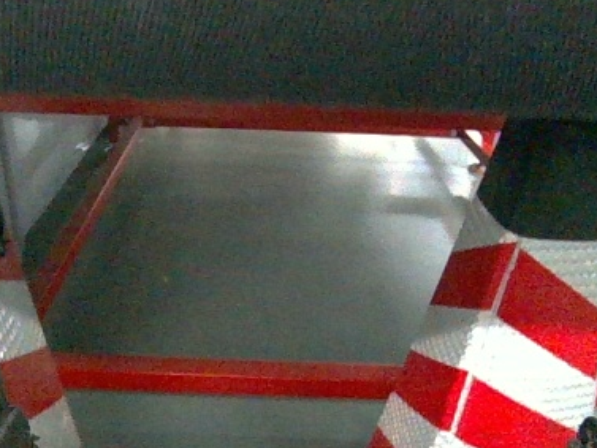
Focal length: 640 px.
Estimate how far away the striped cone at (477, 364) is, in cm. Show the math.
Real size ≈ 18.0 cm
Endpoints: (410, 353), (596, 386)
Size in pixels = √((596 - 410)² + (386 - 353)²) = 189 px
Depth = focal length × real size / size in pixels = 640 × 18.0 / 189 = 61.0 cm
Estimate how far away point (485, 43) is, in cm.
14.5
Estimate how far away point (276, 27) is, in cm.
14.0
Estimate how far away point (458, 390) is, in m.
0.59
